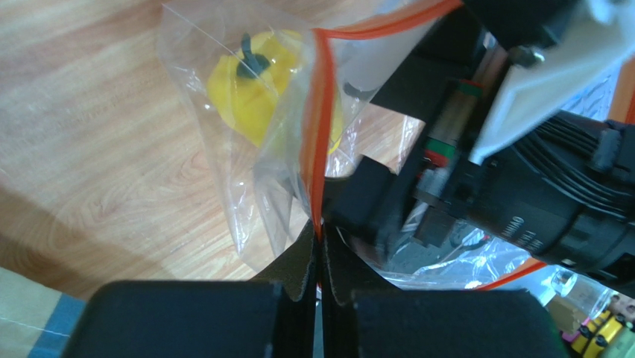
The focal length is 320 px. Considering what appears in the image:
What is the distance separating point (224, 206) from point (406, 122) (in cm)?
19.7

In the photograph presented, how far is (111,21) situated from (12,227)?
13.6 cm

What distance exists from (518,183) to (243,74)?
18.7 centimetres

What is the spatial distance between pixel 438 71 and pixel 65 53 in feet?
0.654

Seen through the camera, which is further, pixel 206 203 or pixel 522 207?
pixel 206 203

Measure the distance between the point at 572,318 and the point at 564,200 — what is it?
3.642 meters

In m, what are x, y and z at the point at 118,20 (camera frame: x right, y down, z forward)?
(-0.116, -0.092, 0.182)

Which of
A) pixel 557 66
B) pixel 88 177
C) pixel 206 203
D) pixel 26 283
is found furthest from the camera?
pixel 206 203

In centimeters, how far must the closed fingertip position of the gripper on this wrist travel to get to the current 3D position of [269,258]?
16.8

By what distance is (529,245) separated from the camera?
120mm

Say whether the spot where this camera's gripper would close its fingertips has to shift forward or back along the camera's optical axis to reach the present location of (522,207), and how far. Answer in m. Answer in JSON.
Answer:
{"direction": "back", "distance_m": 0.036}

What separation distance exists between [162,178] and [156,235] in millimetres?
45

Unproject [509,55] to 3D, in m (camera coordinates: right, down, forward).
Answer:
(0.044, -0.030, 0.075)

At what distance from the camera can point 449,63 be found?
0.485 feet

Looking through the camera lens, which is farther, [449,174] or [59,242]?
[59,242]

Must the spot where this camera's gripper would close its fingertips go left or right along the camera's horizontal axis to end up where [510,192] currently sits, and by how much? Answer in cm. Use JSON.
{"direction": "right", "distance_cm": 6.8}

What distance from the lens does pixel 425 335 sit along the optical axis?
30 mm

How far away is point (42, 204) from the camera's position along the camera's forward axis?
0.195 metres

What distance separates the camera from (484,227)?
0.126 metres

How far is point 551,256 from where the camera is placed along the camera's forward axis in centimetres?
11.7

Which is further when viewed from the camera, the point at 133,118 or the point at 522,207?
the point at 133,118

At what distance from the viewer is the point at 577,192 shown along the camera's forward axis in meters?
0.105

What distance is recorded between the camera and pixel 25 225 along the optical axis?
194mm

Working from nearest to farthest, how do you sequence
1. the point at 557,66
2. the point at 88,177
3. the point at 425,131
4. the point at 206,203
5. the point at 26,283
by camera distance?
the point at 557,66 → the point at 425,131 → the point at 26,283 → the point at 88,177 → the point at 206,203

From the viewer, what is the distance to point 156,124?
212 millimetres

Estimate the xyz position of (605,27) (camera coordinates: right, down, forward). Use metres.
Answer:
(0.056, -0.031, 0.063)

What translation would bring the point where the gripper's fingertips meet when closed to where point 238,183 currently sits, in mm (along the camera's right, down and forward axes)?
(-66, -17, 109)
